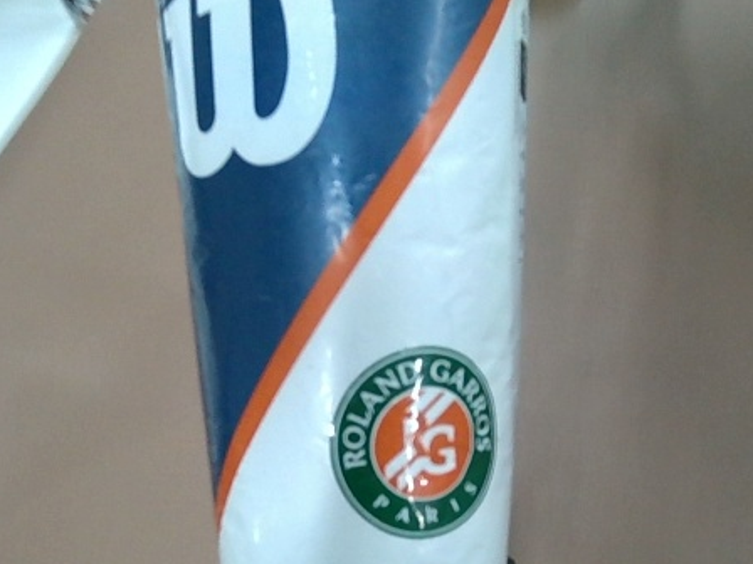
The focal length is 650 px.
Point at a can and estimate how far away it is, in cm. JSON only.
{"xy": [348, 94], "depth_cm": 9.7}
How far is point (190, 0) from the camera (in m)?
0.098
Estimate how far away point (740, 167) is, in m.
0.427
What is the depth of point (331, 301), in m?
0.103
